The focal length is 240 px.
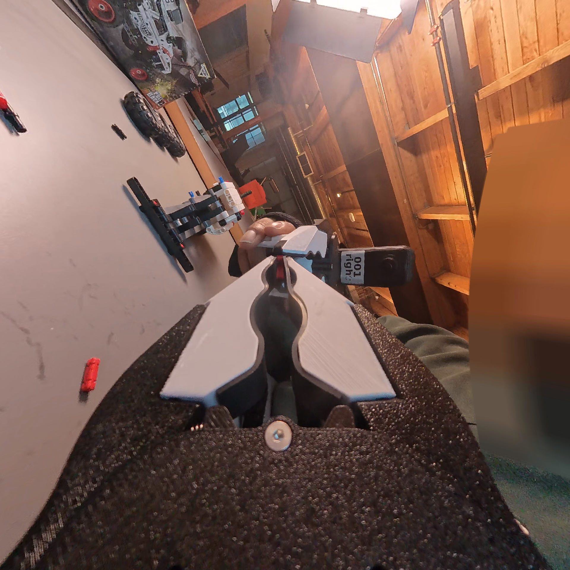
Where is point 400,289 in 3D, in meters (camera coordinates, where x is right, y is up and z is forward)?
(2.202, -0.087, 4.543)

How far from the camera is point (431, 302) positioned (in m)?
4.328

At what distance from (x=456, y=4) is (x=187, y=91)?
2973 millimetres

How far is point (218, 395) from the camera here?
0.211 ft

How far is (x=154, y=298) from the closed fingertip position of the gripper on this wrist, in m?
0.115

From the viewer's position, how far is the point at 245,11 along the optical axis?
3942 mm

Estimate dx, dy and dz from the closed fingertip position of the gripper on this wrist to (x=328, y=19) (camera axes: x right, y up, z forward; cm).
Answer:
(9.5, 56.3, 36.8)

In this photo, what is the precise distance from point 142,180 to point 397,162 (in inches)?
172.13

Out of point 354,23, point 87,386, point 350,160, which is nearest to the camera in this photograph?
point 87,386

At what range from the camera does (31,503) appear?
0.250 ft

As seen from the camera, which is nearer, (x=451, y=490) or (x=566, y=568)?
(x=451, y=490)

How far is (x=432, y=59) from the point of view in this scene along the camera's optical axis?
2783 millimetres

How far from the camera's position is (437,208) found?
3.740 m

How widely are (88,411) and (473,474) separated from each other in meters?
0.139

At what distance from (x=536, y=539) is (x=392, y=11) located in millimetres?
772

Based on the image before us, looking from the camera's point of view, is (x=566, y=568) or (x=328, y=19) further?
(x=328, y=19)

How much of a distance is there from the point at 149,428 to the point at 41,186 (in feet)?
0.529

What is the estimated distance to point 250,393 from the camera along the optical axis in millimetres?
70

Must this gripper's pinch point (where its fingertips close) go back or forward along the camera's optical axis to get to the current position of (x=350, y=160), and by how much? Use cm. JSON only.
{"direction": "forward", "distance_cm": 395.7}

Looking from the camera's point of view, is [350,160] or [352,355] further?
[350,160]

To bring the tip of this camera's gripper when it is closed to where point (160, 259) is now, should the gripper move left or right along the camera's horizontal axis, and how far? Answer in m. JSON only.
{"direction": "left", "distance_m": 0.120}

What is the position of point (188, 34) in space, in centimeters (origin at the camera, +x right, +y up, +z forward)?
(-16.2, 42.0, 40.1)

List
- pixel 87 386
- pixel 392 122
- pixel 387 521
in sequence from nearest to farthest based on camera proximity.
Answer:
1. pixel 387 521
2. pixel 87 386
3. pixel 392 122

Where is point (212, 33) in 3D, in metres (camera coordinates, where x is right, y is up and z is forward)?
(-1.226, 4.261, 4.055)

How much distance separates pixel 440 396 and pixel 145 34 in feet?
1.930

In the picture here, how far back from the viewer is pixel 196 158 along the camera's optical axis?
0.632 metres

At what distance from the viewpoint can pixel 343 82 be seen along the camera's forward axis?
3644mm
